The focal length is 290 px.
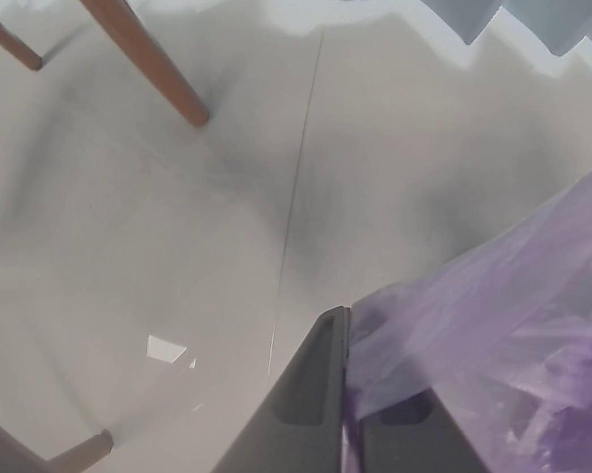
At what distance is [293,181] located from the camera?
1.051 feet

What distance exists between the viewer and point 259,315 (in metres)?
0.314

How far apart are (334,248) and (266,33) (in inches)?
11.57

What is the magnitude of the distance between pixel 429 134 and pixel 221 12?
339mm

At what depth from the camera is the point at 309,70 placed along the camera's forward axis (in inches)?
12.88

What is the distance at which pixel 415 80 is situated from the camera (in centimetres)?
32.1

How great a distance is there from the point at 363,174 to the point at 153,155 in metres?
0.247

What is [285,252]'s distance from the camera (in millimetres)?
316

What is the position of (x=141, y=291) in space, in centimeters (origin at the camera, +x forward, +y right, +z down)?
(32.1, -17.0, 6.6)

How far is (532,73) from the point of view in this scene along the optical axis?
31.2 cm

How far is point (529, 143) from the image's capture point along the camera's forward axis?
1.013 ft

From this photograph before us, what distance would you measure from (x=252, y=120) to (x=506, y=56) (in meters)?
0.394

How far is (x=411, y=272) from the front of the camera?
1.020ft

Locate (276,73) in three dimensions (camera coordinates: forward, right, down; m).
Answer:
(0.328, -0.030, -0.199)

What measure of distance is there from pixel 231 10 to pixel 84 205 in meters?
0.327

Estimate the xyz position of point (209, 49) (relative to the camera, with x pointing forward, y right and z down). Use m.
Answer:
(0.334, -0.124, -0.238)

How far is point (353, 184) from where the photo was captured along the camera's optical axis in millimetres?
317

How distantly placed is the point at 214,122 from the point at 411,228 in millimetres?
258
